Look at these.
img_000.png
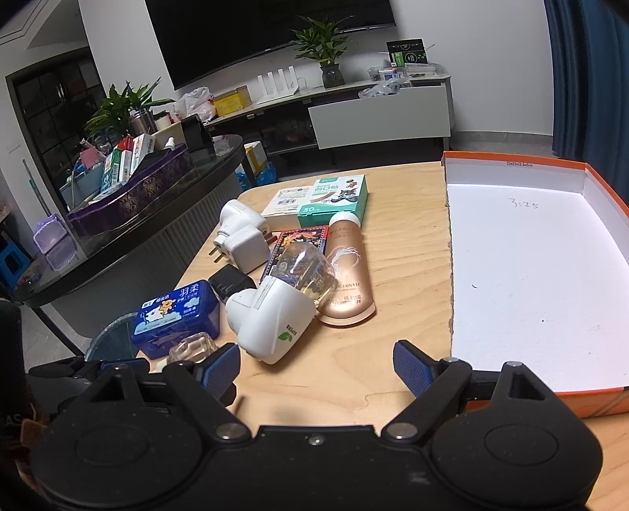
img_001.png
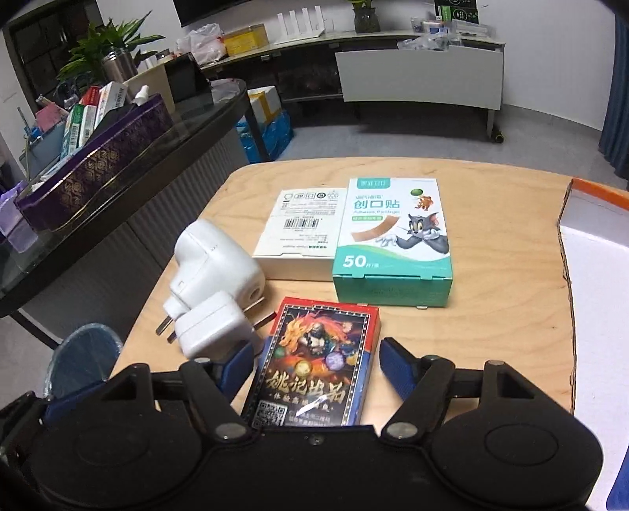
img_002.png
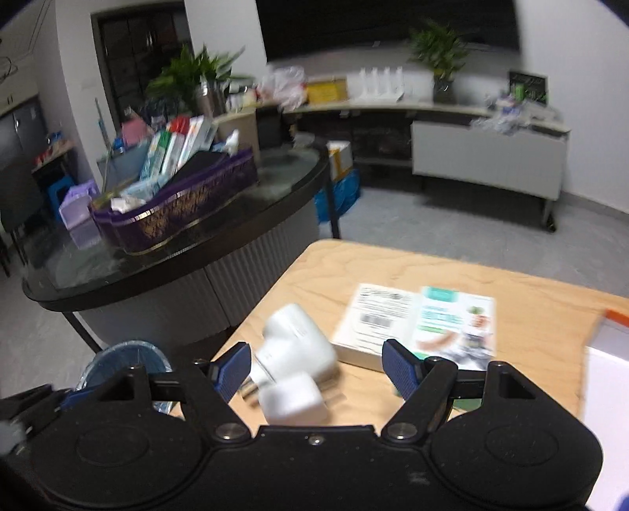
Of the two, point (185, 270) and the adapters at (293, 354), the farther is point (185, 270).
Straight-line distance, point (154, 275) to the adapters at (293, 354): 217 mm.
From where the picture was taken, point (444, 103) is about 1023 mm away.
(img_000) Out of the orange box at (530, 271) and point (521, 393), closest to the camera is point (521, 393).
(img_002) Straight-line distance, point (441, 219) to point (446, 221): 26 mm.
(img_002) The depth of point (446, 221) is 1115 mm.
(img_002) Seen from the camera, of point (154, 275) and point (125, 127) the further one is point (125, 127).
